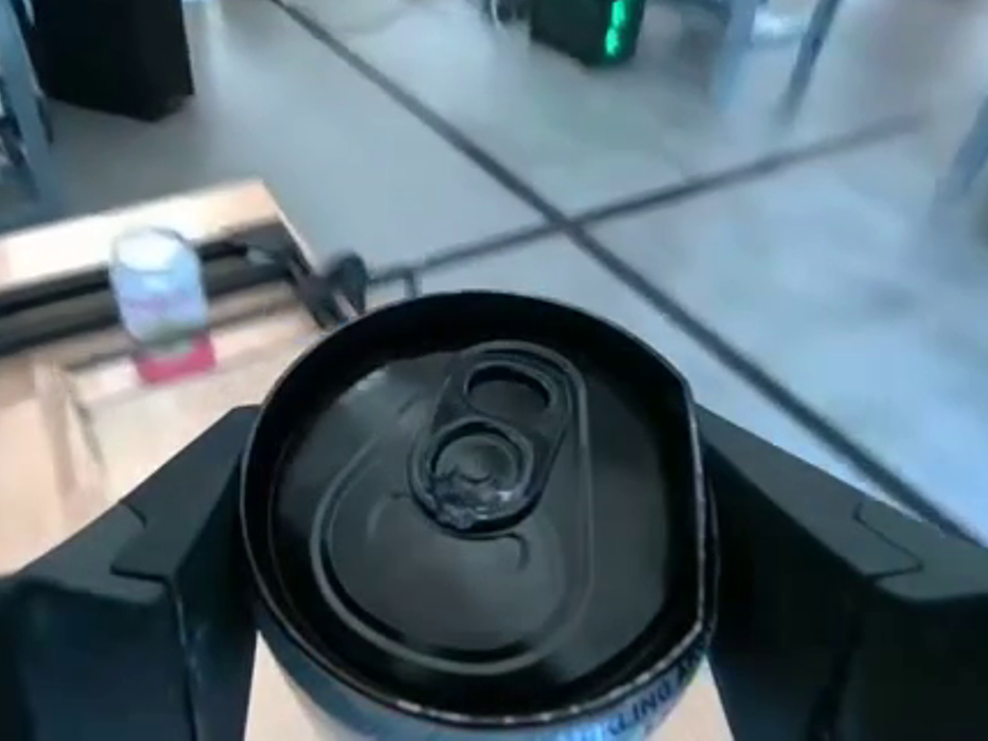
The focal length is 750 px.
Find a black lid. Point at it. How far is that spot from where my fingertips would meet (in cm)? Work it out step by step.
Where the fingertips would meet: pixel (458, 454), depth ≈ 10.9 cm
Black lid: pixel (474, 518), depth ≈ 8.7 cm
Forward = object depth − fingertip depth = 8.7 − 10.9 = -2.2 cm
Right of the fingertips ≈ 0.0 cm
Down from the fingertips ≈ 0.4 cm
Total distance = √(forward² + right² + down²) = √((-2.2)² + 0.0² + 0.4²) = 2.2 cm
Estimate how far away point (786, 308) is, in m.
1.890
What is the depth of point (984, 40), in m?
3.348
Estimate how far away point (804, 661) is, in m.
0.073
